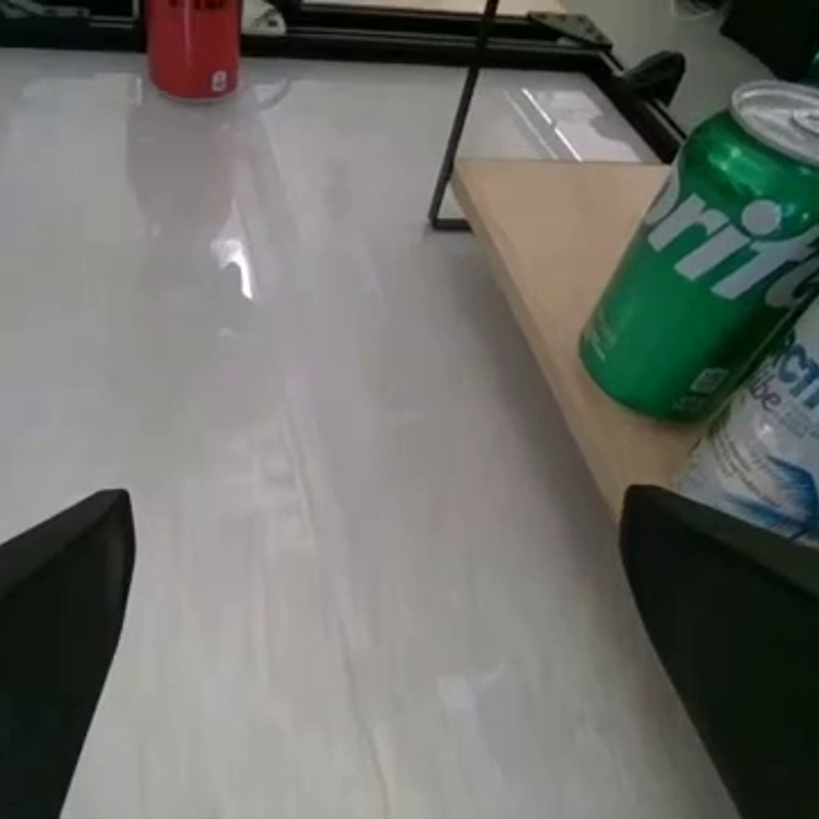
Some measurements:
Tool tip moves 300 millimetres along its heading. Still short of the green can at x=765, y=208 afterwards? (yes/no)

No

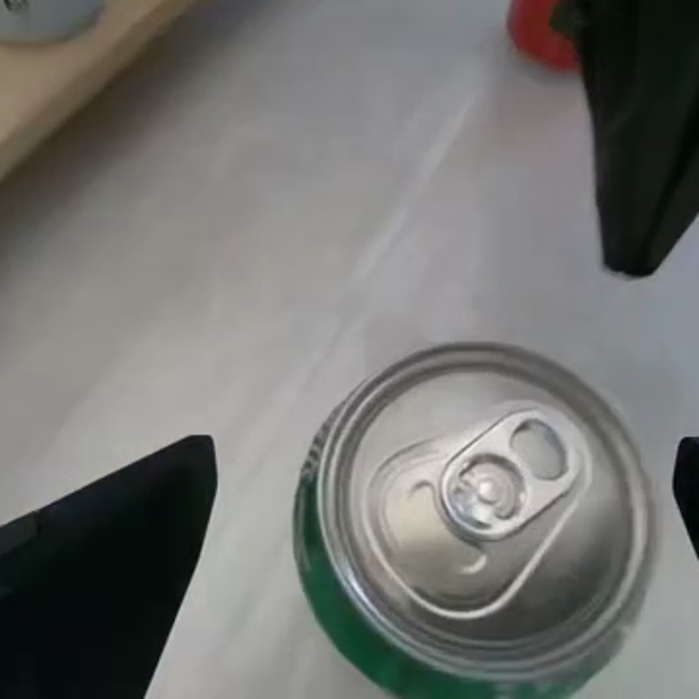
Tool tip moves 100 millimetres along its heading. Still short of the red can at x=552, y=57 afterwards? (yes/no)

Yes

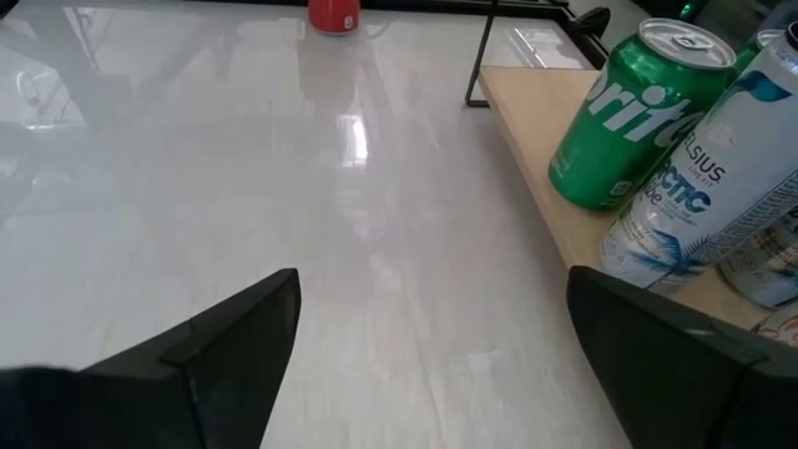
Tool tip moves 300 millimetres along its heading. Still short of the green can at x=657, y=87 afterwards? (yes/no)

No

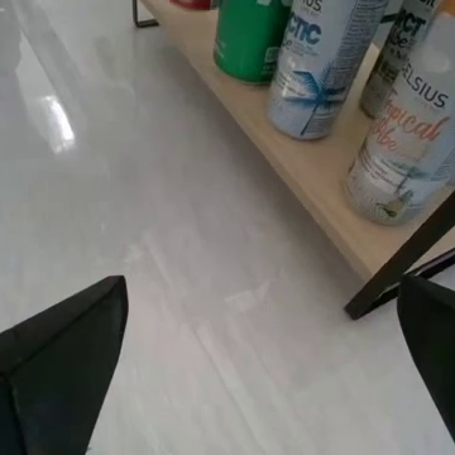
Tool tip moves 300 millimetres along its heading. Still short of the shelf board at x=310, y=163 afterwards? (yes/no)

No

